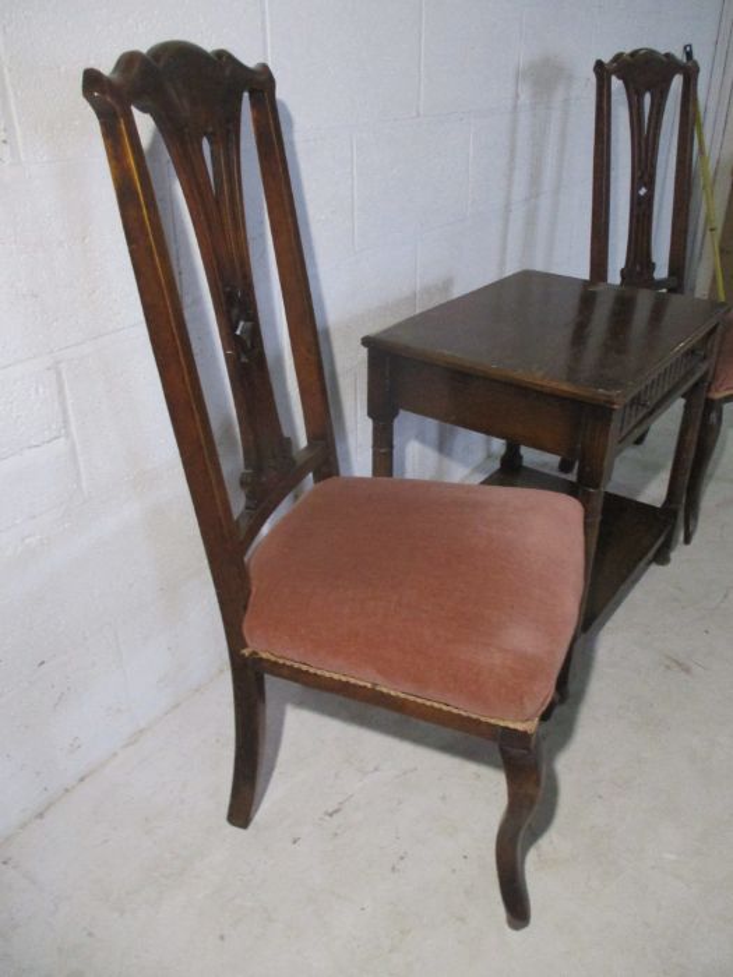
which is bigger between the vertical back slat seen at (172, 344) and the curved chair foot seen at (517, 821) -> That's the vertical back slat.
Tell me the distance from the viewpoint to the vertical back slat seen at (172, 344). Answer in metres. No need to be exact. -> 1.4 m from the camera.
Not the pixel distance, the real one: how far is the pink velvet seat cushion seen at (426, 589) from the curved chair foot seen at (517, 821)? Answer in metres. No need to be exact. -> Looks like 0.3 m.
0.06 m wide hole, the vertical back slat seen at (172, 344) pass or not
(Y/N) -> Y
